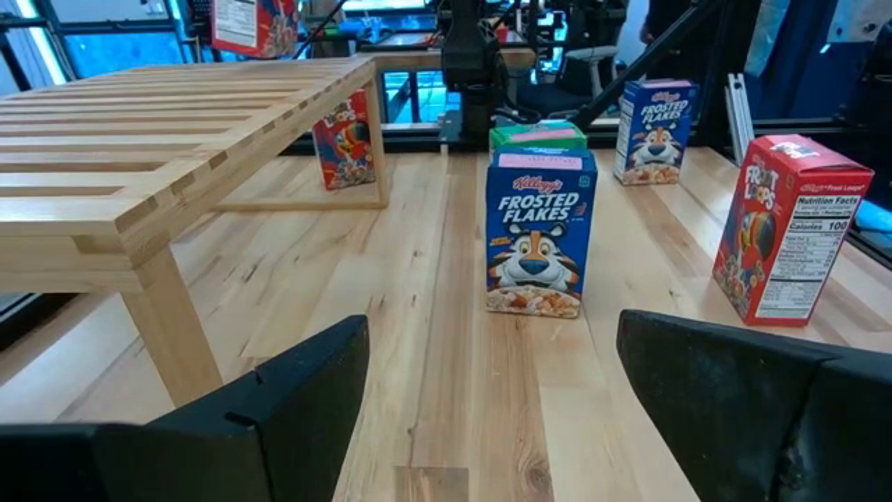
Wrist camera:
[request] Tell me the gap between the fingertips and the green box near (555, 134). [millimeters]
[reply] ~289 millimeters
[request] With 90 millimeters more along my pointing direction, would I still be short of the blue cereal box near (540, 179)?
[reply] Yep
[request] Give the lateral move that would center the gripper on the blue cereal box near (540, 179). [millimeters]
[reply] Right by 52 millimeters
